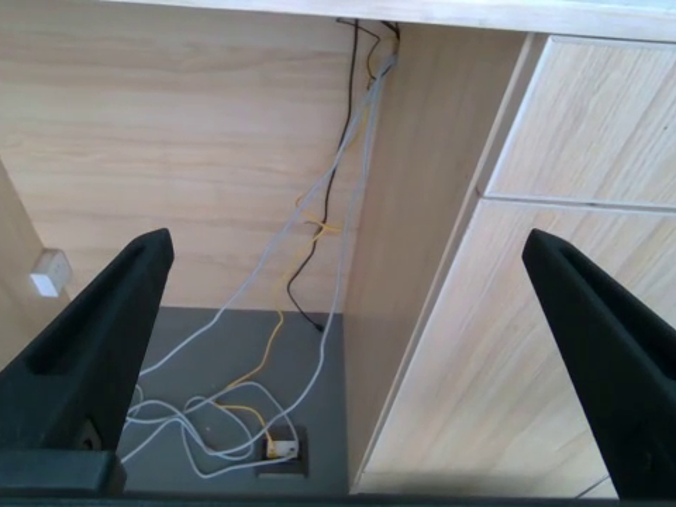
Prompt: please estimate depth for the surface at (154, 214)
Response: 1.056 metres

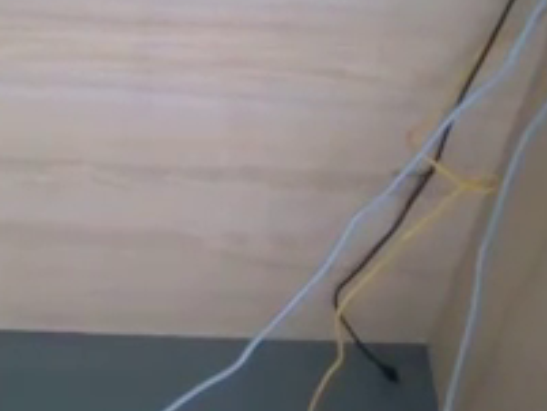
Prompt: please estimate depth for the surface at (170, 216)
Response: 1.131 metres

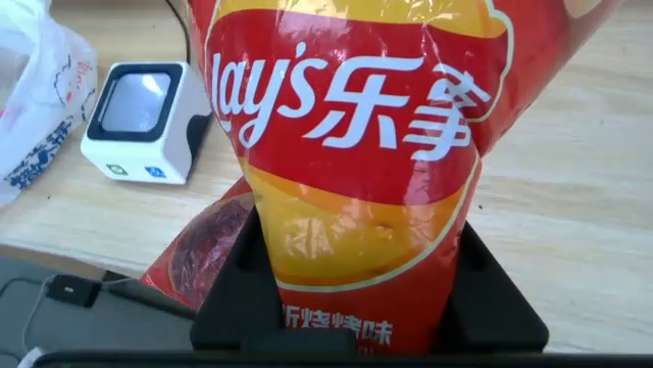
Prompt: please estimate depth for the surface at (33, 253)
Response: 0.358 metres

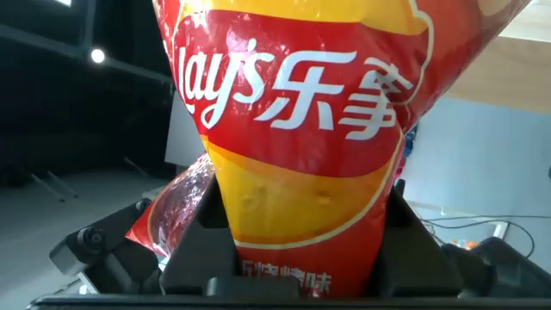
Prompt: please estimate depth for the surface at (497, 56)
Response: 0.999 metres

